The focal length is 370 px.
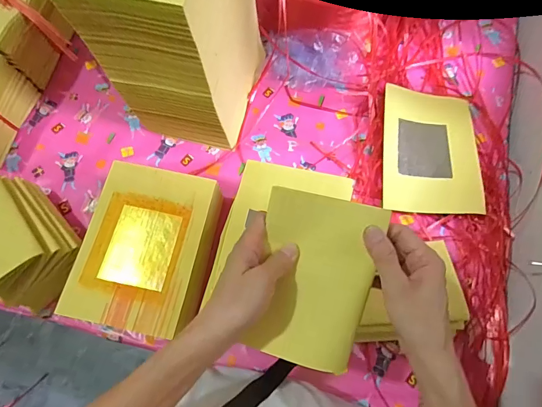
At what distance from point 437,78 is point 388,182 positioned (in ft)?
0.823

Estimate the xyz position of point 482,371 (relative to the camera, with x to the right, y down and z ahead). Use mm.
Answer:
(301, 239, 532)

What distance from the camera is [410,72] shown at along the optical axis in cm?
71.4

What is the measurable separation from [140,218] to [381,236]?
35.4 centimetres

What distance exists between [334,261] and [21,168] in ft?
1.972

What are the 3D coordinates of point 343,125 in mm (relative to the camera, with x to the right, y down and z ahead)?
(132, -142, 681)

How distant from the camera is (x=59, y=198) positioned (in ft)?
2.092

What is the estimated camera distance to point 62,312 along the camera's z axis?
1.631 feet

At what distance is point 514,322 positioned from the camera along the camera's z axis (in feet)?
1.764

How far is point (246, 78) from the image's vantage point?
2.180 ft

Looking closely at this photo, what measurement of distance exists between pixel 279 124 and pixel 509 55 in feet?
1.555

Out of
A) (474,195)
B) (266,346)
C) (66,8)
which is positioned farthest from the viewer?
(474,195)

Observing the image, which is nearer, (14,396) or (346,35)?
(346,35)

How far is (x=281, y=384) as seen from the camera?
0.455 metres

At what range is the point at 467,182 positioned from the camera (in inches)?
23.79

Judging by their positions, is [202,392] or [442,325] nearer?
[442,325]

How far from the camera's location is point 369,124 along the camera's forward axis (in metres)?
0.670

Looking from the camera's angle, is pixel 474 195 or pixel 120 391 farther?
pixel 474 195

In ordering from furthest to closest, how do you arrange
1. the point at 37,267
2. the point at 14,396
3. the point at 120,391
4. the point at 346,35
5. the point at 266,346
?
1. the point at 14,396
2. the point at 346,35
3. the point at 37,267
4. the point at 266,346
5. the point at 120,391

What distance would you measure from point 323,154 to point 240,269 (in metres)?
0.391

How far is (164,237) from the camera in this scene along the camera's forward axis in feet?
1.735

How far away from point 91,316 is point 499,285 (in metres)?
0.581

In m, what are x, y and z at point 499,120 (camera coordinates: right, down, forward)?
(0.414, -0.150, 0.677)
